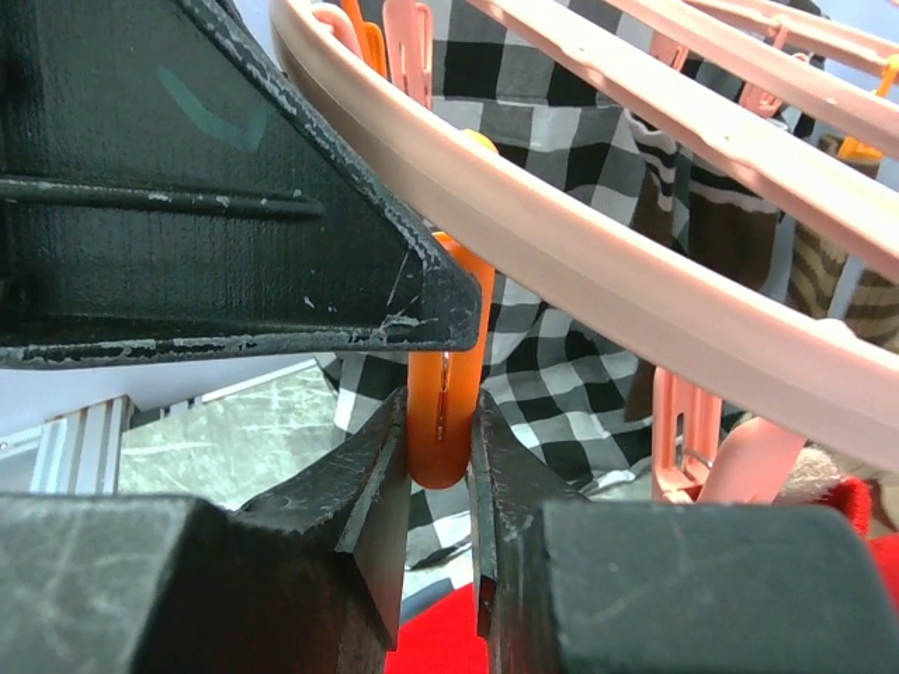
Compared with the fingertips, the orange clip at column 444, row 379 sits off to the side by 0.2 centimeters right.
